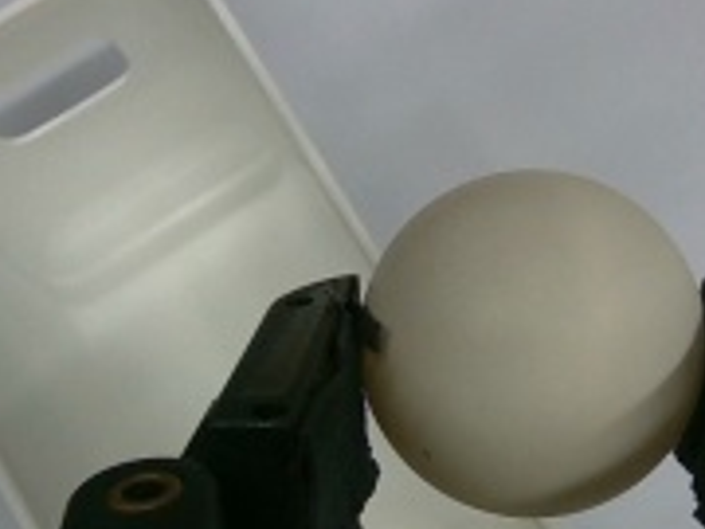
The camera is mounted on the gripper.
What is the distance between the camera and the long white bin at x=17, y=225?
(A) 0.067m
(B) 0.136m
(C) 0.274m
C
how much deeper in the frame is the point at x=511, y=48 than the point at x=256, y=476
(A) 0.374m
(B) 0.219m
B
In this picture, how far from the camera is the point at x=107, y=511?
(A) 0.070m
(B) 0.018m
(C) 0.009m
(D) 0.035m
A
Can you tell me whether the point at x=142, y=56 or the point at x=440, y=115 is closer to the camera?
(A) the point at x=440, y=115
(B) the point at x=142, y=56
B
camera to the point at x=154, y=311 distance pls
(A) 0.455m
(B) 0.289m
(C) 0.184m
(D) 0.117m
B
Depth of the point at x=64, y=143 from the viewer?
(A) 0.261m
(B) 0.744m
(C) 0.440m
A
Compute the norm of the vector from the long white bin at x=17, y=225 to the point at x=256, y=476.
(A) 0.221m
(B) 0.476m
(C) 0.047m
(D) 0.102m
A
